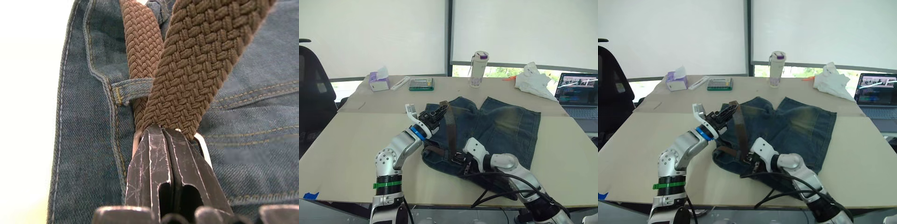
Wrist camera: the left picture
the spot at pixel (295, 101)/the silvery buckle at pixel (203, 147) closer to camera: The silvery buckle at pixel (203, 147)
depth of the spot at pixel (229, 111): 12.7cm
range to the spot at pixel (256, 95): 14.1cm
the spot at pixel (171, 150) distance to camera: 7.2cm
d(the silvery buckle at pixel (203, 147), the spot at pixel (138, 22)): 9.4cm
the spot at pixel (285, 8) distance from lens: 19.2cm
